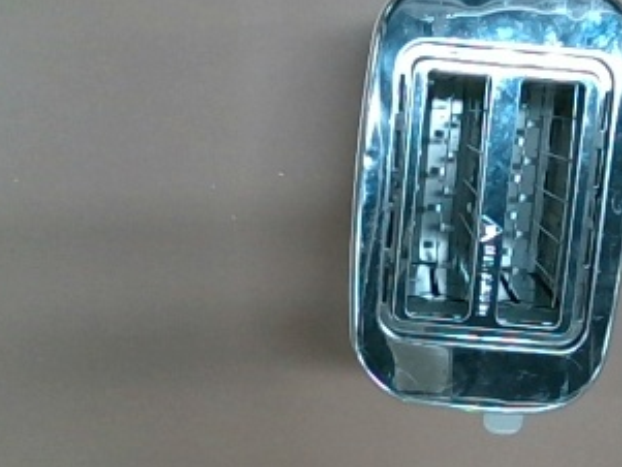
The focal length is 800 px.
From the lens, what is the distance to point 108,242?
2.146ft

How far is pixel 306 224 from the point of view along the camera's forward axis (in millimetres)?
632

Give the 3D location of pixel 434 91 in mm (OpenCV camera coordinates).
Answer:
(70, -80, 445)

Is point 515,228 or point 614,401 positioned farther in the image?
point 614,401

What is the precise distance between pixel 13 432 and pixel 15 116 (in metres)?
0.26

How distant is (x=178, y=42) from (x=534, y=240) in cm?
31.7

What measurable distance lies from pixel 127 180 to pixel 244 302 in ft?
0.43

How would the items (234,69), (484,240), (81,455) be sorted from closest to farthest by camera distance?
(484,240)
(234,69)
(81,455)

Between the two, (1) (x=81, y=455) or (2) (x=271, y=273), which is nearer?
(2) (x=271, y=273)

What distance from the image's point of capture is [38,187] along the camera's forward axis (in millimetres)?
654

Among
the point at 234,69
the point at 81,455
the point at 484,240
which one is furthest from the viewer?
the point at 81,455

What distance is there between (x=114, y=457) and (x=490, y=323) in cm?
37.5

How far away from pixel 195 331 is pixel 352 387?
134 millimetres

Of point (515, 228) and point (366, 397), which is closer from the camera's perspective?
point (515, 228)

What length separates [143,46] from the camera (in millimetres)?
626

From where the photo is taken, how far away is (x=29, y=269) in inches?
26.20

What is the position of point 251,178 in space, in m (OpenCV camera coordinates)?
(-0.045, -0.043, 0.632)

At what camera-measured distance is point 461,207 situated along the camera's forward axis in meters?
0.45

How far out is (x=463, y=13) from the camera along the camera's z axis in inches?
16.48

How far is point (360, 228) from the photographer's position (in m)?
0.45

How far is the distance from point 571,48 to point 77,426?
0.50 metres

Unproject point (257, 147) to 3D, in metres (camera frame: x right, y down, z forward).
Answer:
(-0.040, -0.067, 0.627)

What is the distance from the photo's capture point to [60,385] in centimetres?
67.8
